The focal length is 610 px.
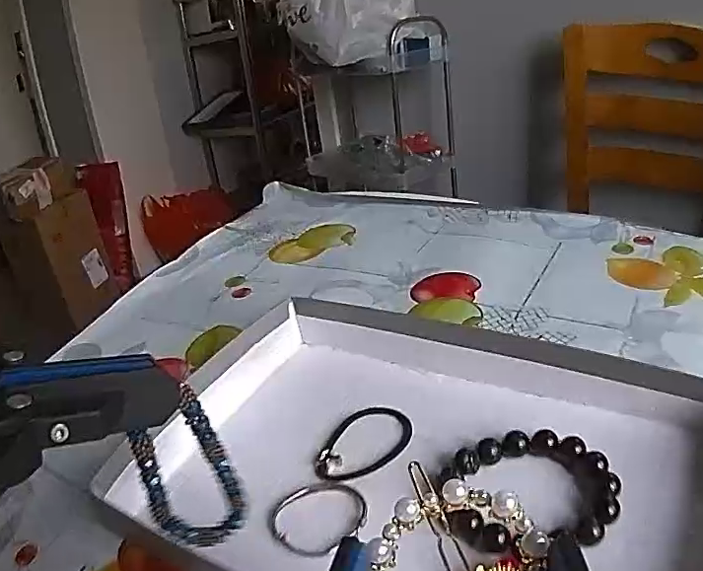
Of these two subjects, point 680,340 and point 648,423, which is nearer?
point 648,423

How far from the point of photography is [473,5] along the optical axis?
120.0cm

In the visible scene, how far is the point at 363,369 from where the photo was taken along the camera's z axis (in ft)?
1.25

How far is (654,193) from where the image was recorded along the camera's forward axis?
1.13m

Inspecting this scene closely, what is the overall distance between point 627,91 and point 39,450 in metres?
1.19

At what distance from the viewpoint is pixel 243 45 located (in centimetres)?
229.1

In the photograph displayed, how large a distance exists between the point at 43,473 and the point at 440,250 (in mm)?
358

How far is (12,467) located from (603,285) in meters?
0.41

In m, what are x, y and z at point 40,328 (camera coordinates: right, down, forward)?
(-1.251, 0.114, 2.211)

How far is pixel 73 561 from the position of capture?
0.28m

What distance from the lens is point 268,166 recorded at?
2595 mm

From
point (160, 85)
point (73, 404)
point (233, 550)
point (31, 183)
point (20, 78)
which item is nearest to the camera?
point (73, 404)

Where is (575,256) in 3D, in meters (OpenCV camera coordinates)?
(0.182, -0.028, 0.476)

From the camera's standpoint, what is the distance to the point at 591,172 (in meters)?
1.12

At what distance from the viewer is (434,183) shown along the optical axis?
4.379 feet

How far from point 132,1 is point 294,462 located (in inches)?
94.28

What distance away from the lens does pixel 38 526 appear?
0.31m

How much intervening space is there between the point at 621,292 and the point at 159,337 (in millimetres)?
360

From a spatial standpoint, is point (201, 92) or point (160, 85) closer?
point (160, 85)

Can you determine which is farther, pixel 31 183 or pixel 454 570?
pixel 31 183

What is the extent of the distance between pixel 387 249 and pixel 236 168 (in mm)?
2326

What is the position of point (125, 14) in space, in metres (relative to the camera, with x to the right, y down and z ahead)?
(-0.923, -1.109, 2.147)

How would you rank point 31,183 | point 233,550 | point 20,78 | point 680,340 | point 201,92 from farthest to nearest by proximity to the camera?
point 20,78 → point 201,92 → point 31,183 → point 680,340 → point 233,550
